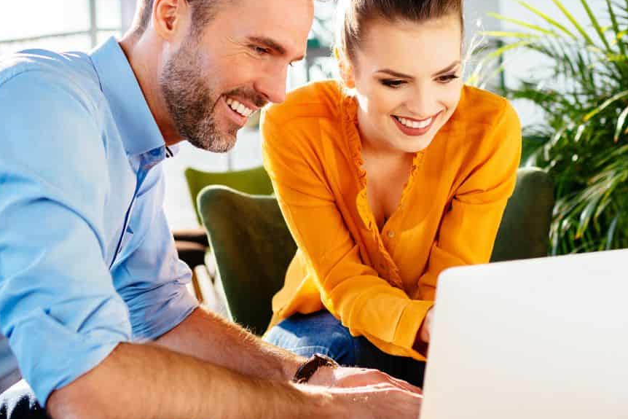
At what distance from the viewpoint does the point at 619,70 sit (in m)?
2.73

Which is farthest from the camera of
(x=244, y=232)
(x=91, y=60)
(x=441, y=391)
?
(x=244, y=232)

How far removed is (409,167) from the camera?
1983 millimetres

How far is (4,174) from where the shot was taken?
1014 millimetres

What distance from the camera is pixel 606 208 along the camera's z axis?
9.15ft

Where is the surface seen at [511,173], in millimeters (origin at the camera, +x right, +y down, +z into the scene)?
(390, -72, 1929)

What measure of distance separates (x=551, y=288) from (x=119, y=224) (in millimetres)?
673

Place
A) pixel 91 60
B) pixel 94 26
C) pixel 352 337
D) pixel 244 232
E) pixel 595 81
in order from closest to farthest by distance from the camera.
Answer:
pixel 91 60 → pixel 352 337 → pixel 244 232 → pixel 595 81 → pixel 94 26

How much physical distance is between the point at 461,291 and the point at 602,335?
183 millimetres

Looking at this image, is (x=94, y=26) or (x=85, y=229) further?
(x=94, y=26)

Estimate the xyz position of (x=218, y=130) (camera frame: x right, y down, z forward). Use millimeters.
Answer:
(-146, -121, 1441)

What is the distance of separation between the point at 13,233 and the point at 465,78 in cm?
184

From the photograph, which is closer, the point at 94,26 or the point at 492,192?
the point at 492,192

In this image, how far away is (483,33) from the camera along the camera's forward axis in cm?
228

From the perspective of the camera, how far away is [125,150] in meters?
1.33

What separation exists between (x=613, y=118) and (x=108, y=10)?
21.4 feet

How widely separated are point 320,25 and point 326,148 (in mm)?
7388

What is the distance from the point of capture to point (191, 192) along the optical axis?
3.75 m

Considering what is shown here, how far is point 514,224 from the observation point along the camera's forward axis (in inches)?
91.3

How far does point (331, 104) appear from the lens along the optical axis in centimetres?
199

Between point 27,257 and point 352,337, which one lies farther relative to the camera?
point 352,337

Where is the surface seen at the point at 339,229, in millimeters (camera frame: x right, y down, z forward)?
(47, 37, 1831)

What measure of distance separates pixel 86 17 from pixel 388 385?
309 inches
